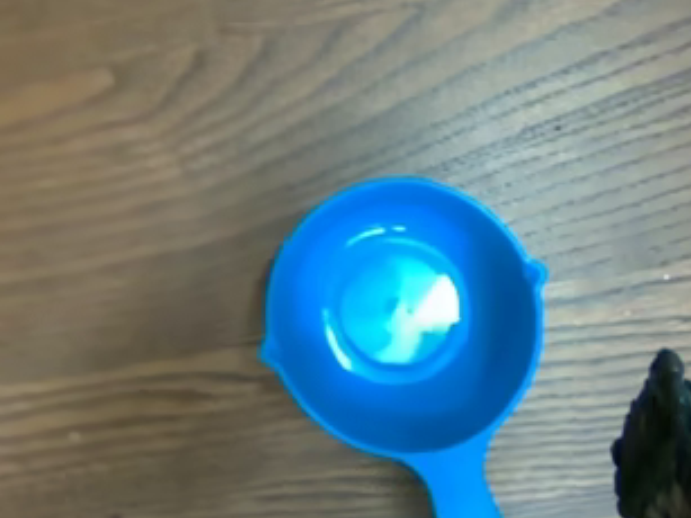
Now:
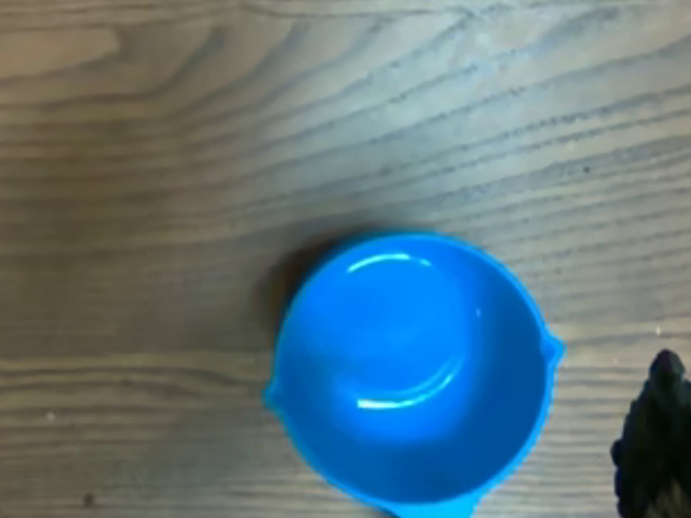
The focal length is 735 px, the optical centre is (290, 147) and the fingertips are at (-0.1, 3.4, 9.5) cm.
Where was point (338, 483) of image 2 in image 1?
[343, 433]
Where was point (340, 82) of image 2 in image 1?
[314, 82]
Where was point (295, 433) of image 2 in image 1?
[293, 389]
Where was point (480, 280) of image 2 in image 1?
[457, 218]
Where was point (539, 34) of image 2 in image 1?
[488, 14]
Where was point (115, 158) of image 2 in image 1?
[119, 178]
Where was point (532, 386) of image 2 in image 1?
[522, 316]
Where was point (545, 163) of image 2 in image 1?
[517, 128]
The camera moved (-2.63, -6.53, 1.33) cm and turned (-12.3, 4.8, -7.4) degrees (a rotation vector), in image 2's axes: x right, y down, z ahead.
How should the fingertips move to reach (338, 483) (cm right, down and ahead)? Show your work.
Match in image 1: (343, 433)
Lens distortion: small
Corrected for the turn = (343, 433) rotated by (12.3, -4.8, 7.4) degrees = (255, 263)
Shift in y = 263 - 483 = -220 px
Pixels from centre = 263 - 147 = 116 px
Depth = (focal length · move down - pixels from centre · move ahead) / shift = (735 · (-6.53) - 116 · 1.33) / (-220) = (-4799.55 - 154.28) / (-220) = -4953.83 / (-220) = 22.5 cm
Right of the camera = (x - centre x) · depth / focal length = (338 - 290) · 22.5 / 735 = 1.5 cm
Down from the camera = (y - centre y) · depth / focal length = (483 - 147) · 22.5 / 735 = 10.3 cm
From the fingertips = (right, down, depth) - fingertips = (1.5, 10.3, 22.5) - (-0.1, 3.4, 9.5) = (1.6, 6.9, 13.0) cm
Would the fingertips close on that exact spot? no
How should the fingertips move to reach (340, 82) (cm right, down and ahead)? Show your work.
Match in image 1: (314, 82)
Lens distortion: small
Corrected for the turn = (314, 82) rotated by (12.3, -4.8, 7.4) degrees = (271, -83)
Shift in y = -83 - 82 = -165 px
Pixels from centre = -83 - 147 = -230 px
Depth = (focal length · move down - pixels from centre · move ahead) / shift = (735 · (-6.53) - (-230) · 1.33) / (-165) = (-4799.55 - (-305.9)) / (-165) = -4493.65 / (-165) = 27.2 cm
Right of the camera = (x - centre x) · depth / focal length = (340 - 290) · 27.2 / 735 = 1.9 cm
Down from the camera = (y - centre y) · depth / focal length = (82 - 147) · 27.2 / 735 = -2.4 cm
From the fingertips = (right, down, depth) - fingertips = (1.9, -2.4, 27.2) - (-0.1, 3.4, 9.5) = (2.0, -5.8, 17.7) cm
Would the fingertips close on that exact spot? no
